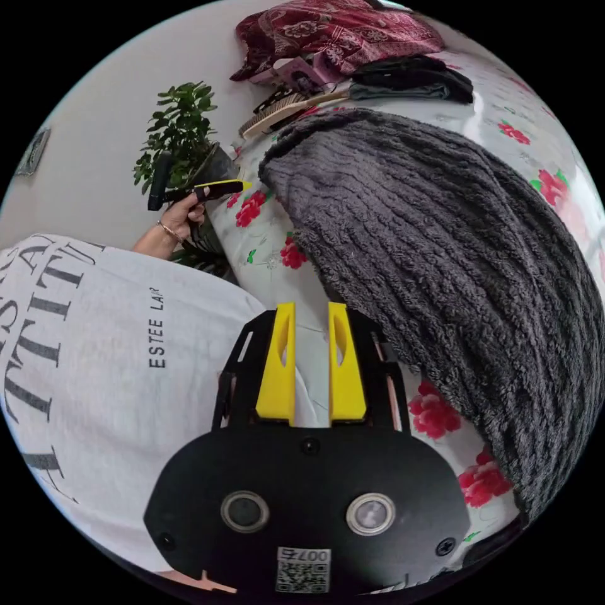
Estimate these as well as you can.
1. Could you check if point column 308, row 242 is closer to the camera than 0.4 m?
yes
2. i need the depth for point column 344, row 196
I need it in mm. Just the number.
220
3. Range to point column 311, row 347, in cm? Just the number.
28.1
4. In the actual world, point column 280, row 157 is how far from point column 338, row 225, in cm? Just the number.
27.7
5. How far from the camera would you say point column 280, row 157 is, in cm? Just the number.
31.9
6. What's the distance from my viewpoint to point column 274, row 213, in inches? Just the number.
15.5
